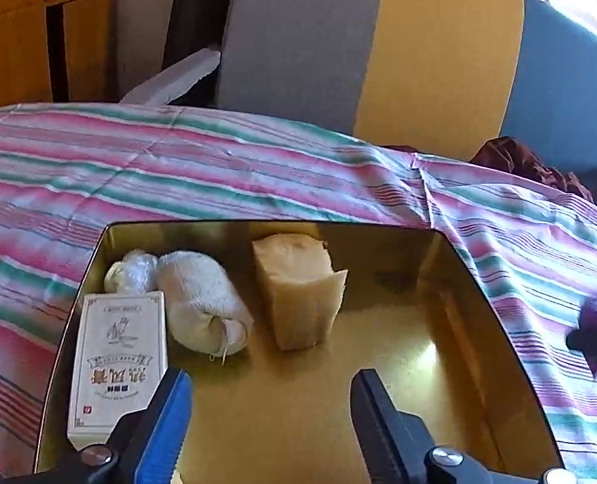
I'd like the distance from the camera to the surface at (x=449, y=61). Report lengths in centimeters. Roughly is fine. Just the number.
89
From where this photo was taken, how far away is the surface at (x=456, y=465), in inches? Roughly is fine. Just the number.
3
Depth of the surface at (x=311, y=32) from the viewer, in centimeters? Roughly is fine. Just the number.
91
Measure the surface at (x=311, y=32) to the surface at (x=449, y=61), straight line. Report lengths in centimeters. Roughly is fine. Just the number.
35
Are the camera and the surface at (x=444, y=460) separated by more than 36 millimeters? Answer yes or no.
yes
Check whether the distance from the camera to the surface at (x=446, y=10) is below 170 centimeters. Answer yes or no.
yes
